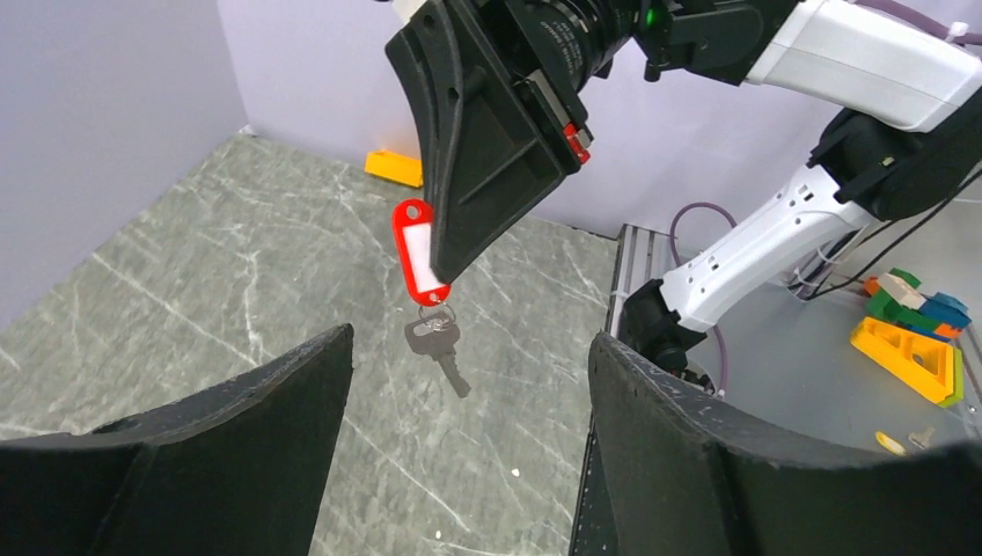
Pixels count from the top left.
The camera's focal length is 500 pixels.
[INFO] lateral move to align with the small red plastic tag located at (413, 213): left by 0.029 m
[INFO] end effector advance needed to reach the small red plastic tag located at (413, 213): 0.087 m
